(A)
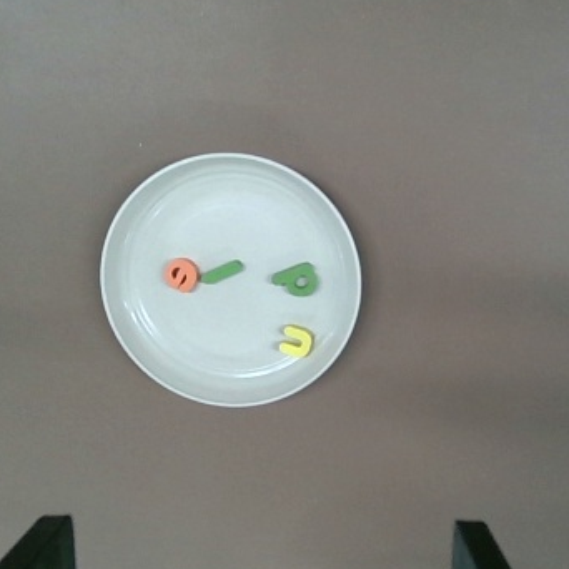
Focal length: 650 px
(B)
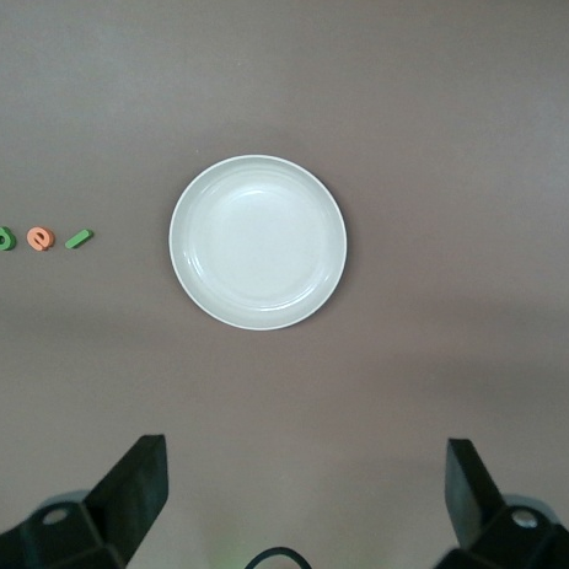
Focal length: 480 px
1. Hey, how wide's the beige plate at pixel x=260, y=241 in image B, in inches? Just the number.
7.9
